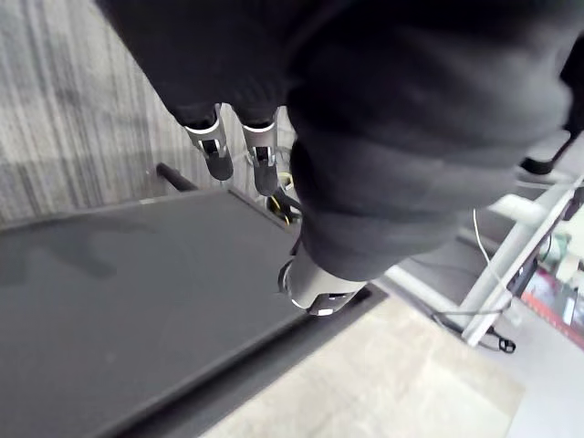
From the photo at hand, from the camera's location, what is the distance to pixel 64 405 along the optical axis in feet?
0.61

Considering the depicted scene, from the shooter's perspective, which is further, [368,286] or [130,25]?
[368,286]

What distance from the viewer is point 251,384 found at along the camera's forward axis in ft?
0.72

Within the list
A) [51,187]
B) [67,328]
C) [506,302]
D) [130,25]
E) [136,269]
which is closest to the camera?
[130,25]

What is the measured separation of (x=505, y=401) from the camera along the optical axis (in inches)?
9.53

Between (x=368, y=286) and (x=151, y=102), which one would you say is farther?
(x=151, y=102)

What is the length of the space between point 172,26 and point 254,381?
232mm

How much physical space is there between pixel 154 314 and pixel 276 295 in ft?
0.39

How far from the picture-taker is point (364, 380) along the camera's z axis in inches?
9.35

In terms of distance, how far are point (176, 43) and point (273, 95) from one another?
1.12 inches

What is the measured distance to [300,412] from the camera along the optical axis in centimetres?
20.8

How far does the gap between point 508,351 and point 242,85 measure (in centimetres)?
110.7

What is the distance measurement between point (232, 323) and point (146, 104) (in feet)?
1.79

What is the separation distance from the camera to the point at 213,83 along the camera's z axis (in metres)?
0.08

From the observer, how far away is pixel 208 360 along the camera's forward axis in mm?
231

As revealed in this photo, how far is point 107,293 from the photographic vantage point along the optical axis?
27.3 cm

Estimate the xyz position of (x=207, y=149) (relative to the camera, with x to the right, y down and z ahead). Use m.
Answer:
(-0.054, -0.046, 0.160)

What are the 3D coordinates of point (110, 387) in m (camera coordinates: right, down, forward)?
(-0.140, 0.117, 0.202)

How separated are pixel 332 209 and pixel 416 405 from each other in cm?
23.7

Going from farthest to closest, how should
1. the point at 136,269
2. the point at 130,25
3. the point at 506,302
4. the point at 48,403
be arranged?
the point at 506,302
the point at 136,269
the point at 48,403
the point at 130,25

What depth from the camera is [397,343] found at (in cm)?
27.6

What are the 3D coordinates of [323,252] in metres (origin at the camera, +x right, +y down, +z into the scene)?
(0.006, 0.007, 0.077)

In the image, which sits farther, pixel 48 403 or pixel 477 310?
pixel 477 310
